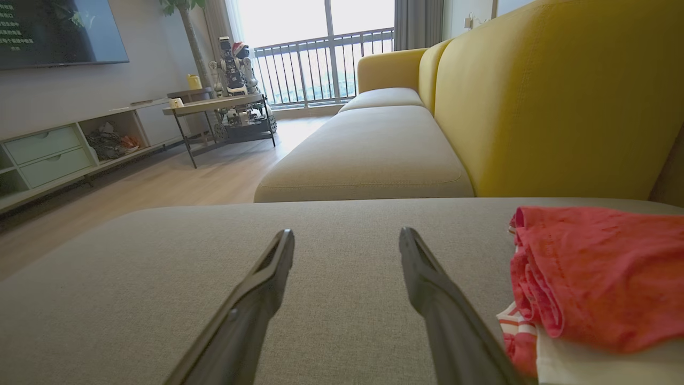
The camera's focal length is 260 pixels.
From the camera, how far is the red garment @ (x=599, y=272) in cm?
=> I'd estimate 17.6 centimetres.
How far does the surface at (x=343, y=123) lie from the point of view of this shot in cm?
=> 117.4 centimetres from the camera.
what's the real distance the low table @ (x=215, y=104) to the red garment @ (x=599, y=272)
Use cm.
=> approx 231.5 centimetres
Could you estimate how far the low table @ (x=215, y=104) is from the camera in cm?
=> Looks like 199.0 centimetres.
